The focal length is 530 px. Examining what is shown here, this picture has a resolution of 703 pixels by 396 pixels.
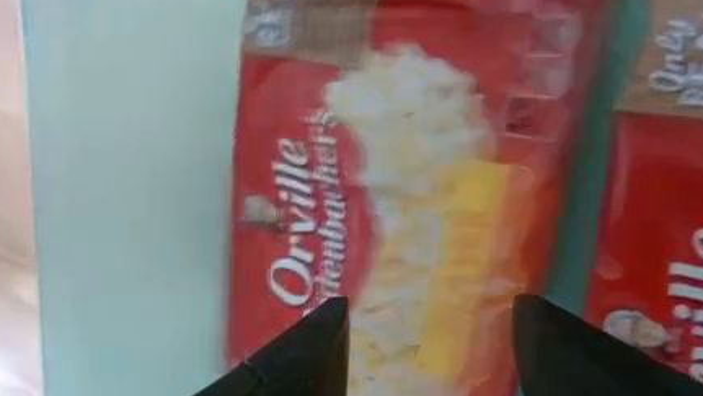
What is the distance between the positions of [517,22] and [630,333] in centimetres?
7.6

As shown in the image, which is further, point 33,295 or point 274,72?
point 33,295

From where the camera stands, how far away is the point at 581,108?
11.8 centimetres

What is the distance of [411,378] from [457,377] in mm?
14

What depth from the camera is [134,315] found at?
0.757 ft

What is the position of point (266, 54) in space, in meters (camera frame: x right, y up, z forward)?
(-0.025, 0.042, 0.160)

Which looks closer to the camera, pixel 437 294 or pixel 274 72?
pixel 437 294

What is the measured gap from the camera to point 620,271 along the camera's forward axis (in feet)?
0.386

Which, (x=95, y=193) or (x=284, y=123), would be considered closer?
(x=284, y=123)

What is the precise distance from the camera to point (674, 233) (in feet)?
0.364

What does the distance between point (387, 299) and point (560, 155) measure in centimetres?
5.9

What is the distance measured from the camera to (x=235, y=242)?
177 mm

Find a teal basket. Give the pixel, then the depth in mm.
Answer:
(132, 175), 220 mm

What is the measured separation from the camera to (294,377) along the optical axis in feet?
0.224

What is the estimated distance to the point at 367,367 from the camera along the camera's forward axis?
5.94 inches

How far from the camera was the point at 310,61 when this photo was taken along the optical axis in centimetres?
15.0

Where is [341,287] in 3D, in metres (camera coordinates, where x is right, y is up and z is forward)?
(-0.003, -0.026, 0.152)

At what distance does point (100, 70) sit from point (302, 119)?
0.115m
